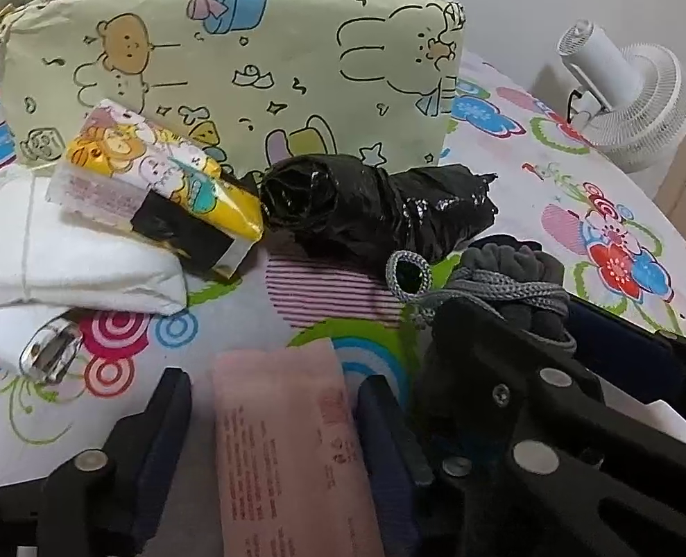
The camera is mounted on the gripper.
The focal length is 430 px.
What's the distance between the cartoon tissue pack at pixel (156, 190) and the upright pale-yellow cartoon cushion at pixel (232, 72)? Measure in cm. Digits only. 5.8
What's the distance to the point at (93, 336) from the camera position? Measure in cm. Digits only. 12.8
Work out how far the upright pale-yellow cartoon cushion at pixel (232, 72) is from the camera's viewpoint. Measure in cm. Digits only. 14.3
